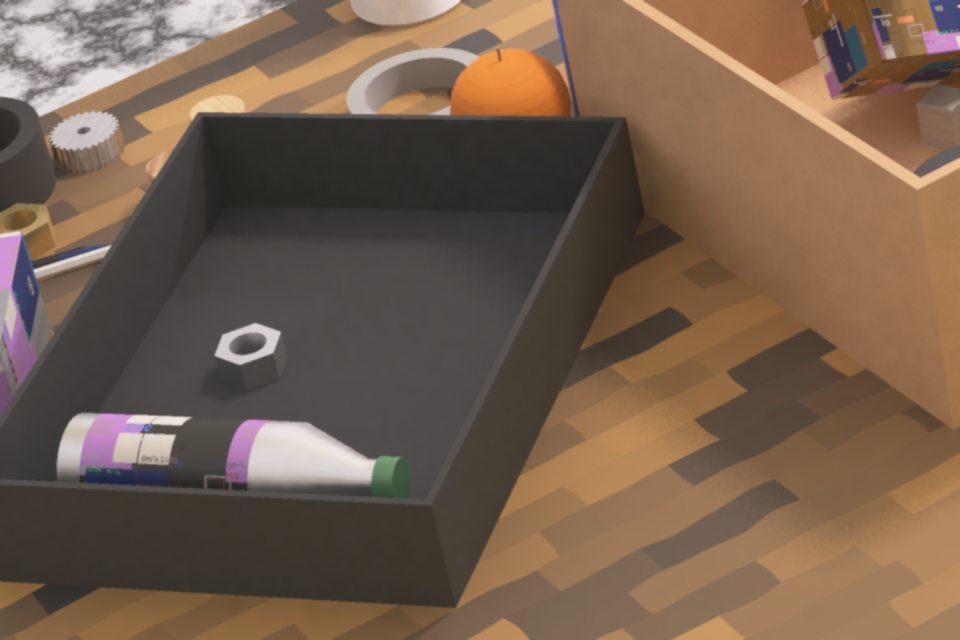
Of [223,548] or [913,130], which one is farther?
[913,130]

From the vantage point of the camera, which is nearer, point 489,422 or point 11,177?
point 489,422

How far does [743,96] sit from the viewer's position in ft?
7.940

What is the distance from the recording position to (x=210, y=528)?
2.342 metres

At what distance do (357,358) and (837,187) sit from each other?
1.154ft

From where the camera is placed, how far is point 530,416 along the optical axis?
7.966ft

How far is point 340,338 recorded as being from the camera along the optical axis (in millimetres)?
2563

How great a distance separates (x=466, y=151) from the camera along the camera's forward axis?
2.629m

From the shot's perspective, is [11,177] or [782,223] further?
[11,177]

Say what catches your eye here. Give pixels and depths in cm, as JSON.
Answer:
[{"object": "gear", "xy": [87, 142], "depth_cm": 279.0}, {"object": "block", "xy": [940, 117], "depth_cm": 259.8}]

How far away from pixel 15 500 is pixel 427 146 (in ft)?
1.360

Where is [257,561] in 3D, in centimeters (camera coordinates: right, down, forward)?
(-12.9, 14.0, 234.7)

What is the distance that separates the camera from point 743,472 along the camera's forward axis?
2.375 m

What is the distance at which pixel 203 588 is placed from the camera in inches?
93.45

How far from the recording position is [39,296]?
261.9cm

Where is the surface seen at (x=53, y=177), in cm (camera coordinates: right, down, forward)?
(-29.4, -9.8, 278.5)

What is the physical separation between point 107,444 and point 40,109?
2.028 m

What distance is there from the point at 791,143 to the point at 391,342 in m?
0.311
